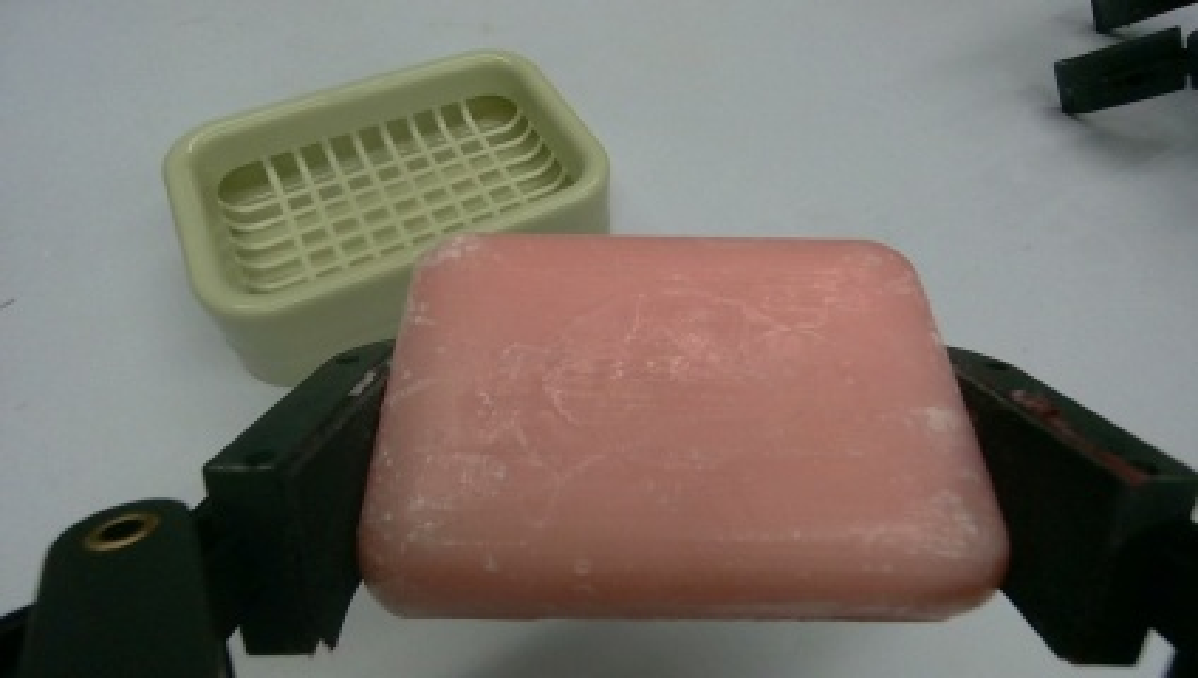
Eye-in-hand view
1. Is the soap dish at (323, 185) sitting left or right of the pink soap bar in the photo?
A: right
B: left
B
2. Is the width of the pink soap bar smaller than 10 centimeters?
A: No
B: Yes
B
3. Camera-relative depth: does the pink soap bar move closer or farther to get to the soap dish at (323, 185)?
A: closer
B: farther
B
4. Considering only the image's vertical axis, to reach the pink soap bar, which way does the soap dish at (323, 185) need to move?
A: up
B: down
B
